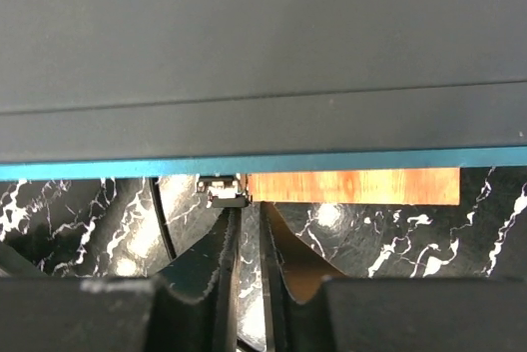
Question: State the lateral offset of the teal strip at pixel (517, 155) with respect to the gripper tips. Answer in cm. Leave out the unit. Count right as positive.
Answer: 6.6

Question: Relative to where the hand is now, is the wooden board at pixel (435, 185) left or right?
Answer: right

Question: How far ahead of your fingertips is the wooden board at pixel (435, 185), counting only the way the gripper faces, in cm? Leave out the unit.
Answer: 14.9

